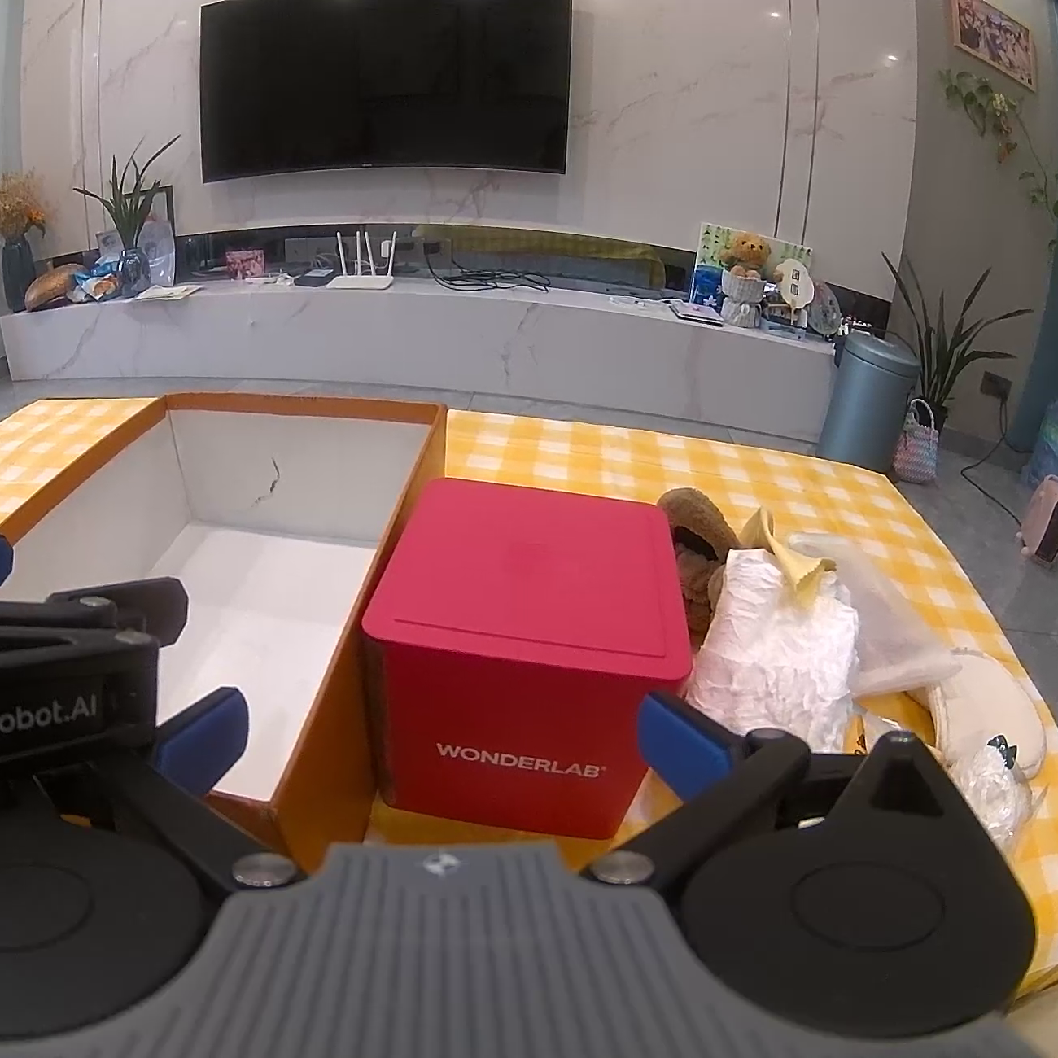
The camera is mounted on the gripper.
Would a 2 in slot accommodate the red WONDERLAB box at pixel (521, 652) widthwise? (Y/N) N
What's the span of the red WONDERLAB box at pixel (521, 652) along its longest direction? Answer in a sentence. The estimated length of the red WONDERLAB box at pixel (521, 652) is 6.0 in.
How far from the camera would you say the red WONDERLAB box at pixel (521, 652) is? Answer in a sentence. Judging by eye, the red WONDERLAB box at pixel (521, 652) is 7.6 in from the camera.
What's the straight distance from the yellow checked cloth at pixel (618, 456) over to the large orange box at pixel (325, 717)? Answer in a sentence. The distance separating the yellow checked cloth at pixel (618, 456) and the large orange box at pixel (325, 717) is roughly 17.6 in.
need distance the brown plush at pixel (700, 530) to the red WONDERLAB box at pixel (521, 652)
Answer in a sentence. A straight line from the brown plush at pixel (700, 530) to the red WONDERLAB box at pixel (521, 652) would be 6.8 in long.
